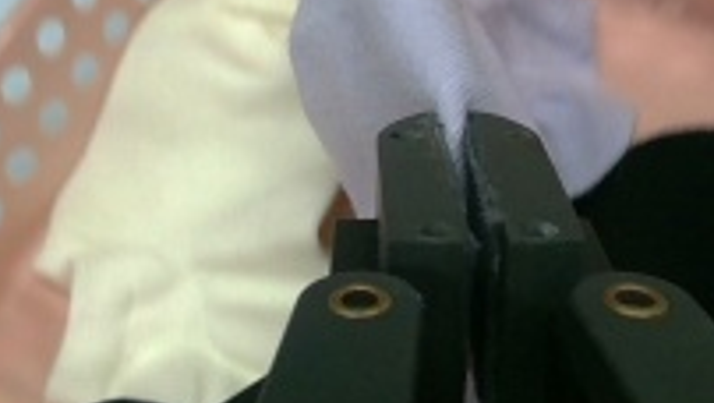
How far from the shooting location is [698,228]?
149 millimetres

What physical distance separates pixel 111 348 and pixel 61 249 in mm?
30

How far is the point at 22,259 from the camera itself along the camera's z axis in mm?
205

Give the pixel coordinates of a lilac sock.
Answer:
(394,37)

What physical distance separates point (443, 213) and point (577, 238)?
0.014m

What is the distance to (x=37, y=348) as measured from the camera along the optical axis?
0.652ft

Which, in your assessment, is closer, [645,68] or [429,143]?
[429,143]

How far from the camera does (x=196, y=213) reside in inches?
7.76

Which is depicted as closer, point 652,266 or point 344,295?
point 344,295

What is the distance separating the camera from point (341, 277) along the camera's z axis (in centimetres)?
7.6

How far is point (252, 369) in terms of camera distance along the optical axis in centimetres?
17.9

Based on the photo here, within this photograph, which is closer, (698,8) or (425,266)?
(425,266)

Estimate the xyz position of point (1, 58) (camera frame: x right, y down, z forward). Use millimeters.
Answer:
(-84, -34, 183)

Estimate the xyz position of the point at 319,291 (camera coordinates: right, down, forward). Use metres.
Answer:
(-0.003, 0.008, 0.074)

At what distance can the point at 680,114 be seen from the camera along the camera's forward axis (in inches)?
7.27

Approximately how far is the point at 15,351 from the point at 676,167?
16.3 cm

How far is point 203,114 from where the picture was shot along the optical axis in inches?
8.08

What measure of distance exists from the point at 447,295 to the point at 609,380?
21 millimetres
